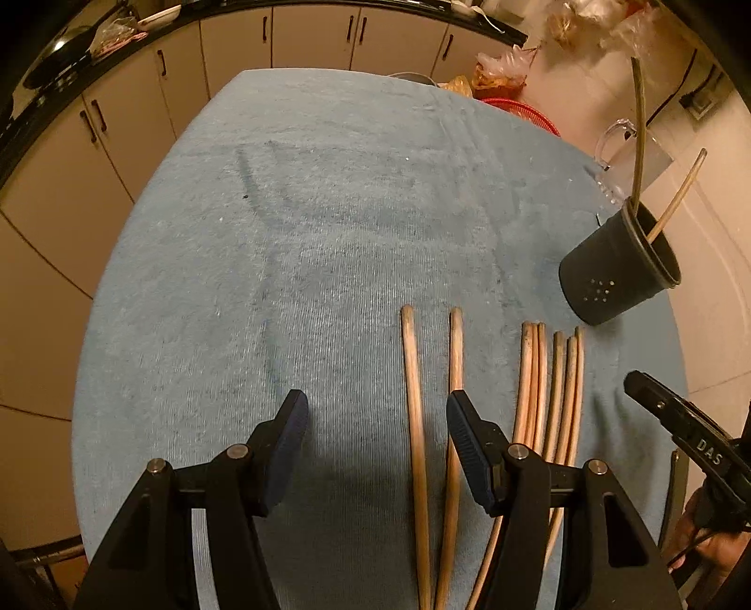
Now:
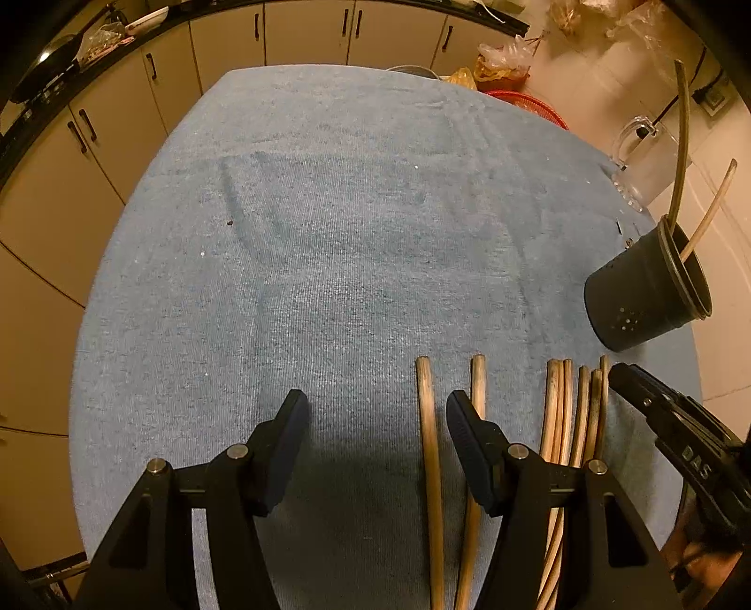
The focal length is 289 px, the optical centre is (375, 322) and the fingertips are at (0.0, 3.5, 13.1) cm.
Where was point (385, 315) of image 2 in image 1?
[376, 271]
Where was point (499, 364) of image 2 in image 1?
[475, 319]
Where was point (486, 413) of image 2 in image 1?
[464, 362]
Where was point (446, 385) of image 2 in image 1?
[427, 332]
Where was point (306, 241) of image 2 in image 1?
[311, 212]
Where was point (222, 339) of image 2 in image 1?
[235, 285]
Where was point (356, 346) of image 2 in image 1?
[350, 295]
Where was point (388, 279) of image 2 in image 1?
[379, 244]
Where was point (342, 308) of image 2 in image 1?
[339, 263]
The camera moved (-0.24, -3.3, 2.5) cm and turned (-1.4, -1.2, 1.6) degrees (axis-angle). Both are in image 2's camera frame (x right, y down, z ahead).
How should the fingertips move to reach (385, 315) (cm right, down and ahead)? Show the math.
In image 1: (376, 271)
Lens distortion: small
Without the rotation = (376, 271) rotated by (1.4, 1.2, -1.6) degrees = (381, 264)
Disparity in y = 264 - 315 = -51 px
Pixels from centre = 264 - 322 = -58 px
Depth = (focal length × move down - pixels from centre × move ahead) / disparity = (289 × (-3.3) - (-58) × 2.5) / (-51) = (-953.7 - (-145)) / (-51) = -808.7 / (-51) = 15.9 cm
Right of the camera = (x - centre x) × depth / focal length = (385 - 375) × 15.9 / 289 = 0.6 cm
Down from the camera = (y - centre y) × depth / focal length = (315 - 322) × 15.9 / 289 = -0.4 cm
From the fingertips = (right, down, depth) - fingertips = (0.6, -0.4, 15.9) - (0.0, 3.5, 13.1) = (0.6, -3.9, 2.8) cm
Is that point where the fingertips would close? no
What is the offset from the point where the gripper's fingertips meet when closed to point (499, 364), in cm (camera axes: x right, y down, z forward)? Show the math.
In image 1: (475, 319)
Lens distortion: small
Without the rotation = (475, 319) rotated by (1.4, 1.2, -1.6) degrees = (482, 309)
Disparity in y = 309 - 364 = -55 px
Pixels from centre = 309 - 322 = -13 px
Depth = (focal length × move down - pixels from centre × move ahead) / disparity = (289 × (-3.3) - (-13) × 2.5) / (-55) = (-953.7 - (-32.5)) / (-55) = -921.2 / (-55) = 16.7 cm
Right of the camera ≈ 7.8 cm
Down from the camera ≈ 2.6 cm
From the fingertips = (right, down, depth) - fingertips = (7.8, 2.6, 16.7) - (0.0, 3.5, 13.1) = (7.8, -0.9, 3.6) cm
Is that point where the fingertips would close? no
